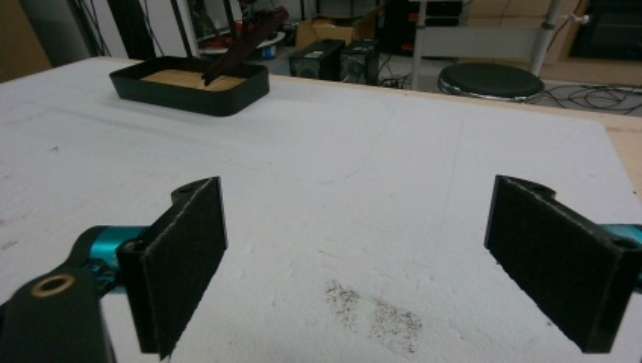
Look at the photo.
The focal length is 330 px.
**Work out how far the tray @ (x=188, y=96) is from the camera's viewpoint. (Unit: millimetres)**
Approx. 375 mm.

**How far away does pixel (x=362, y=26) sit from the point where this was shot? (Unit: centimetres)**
Approx. 251.9 cm.

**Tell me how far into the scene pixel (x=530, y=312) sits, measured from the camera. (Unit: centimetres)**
Approx. 16.5 cm.

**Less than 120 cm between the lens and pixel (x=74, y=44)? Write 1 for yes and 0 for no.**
0

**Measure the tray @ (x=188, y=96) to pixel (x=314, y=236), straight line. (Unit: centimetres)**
Approx. 25.5 cm.

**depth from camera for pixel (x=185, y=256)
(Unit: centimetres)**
Approx. 7.7 cm.

